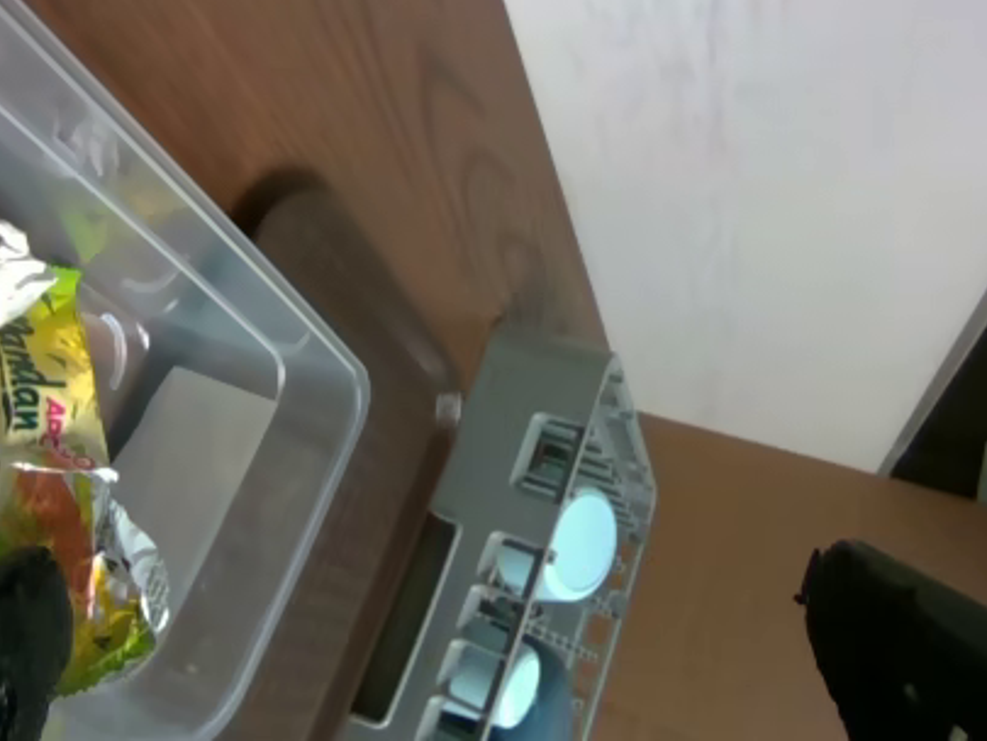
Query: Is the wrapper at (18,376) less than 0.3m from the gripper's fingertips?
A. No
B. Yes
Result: B.
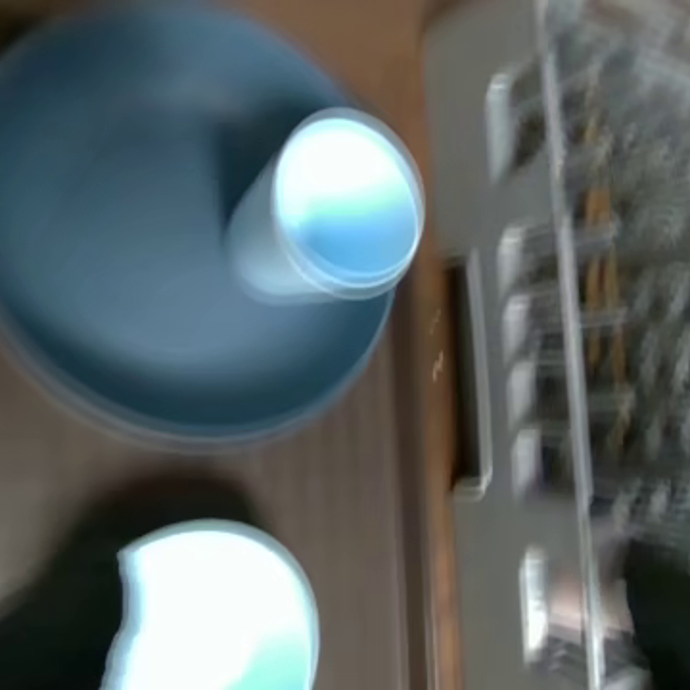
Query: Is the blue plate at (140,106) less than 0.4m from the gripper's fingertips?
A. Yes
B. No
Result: A.
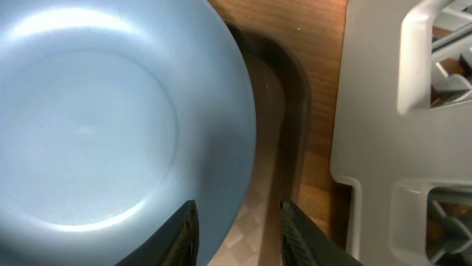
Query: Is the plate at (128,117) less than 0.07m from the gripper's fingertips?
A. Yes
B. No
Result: B.
